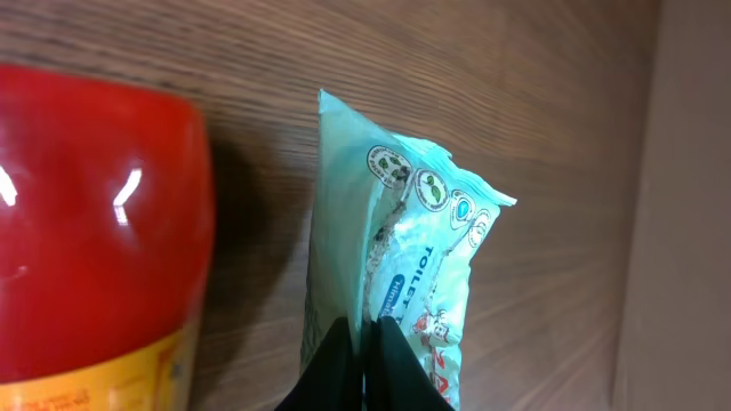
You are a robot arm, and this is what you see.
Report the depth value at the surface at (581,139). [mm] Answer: The camera is 390mm from the surface at (581,139).
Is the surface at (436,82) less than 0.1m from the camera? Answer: No
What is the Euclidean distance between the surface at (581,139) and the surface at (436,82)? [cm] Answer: About 25.5cm apart.
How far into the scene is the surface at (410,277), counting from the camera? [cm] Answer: Roughly 10.5cm from the viewpoint.
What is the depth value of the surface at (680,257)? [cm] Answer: Roughly 53.6cm from the viewpoint.
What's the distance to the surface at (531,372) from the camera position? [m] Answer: The depth is 0.366m.
